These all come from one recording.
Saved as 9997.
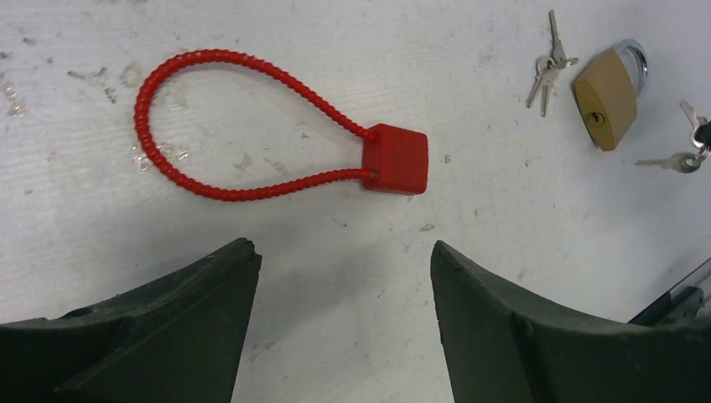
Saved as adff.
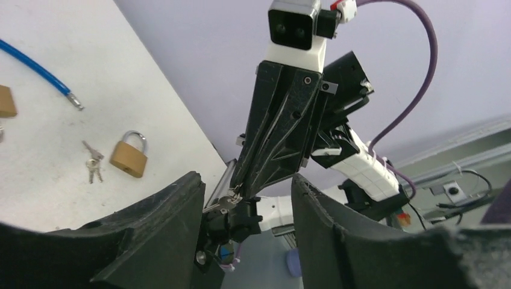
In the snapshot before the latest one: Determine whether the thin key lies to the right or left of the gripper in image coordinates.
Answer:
right
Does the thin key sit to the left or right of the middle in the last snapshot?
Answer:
left
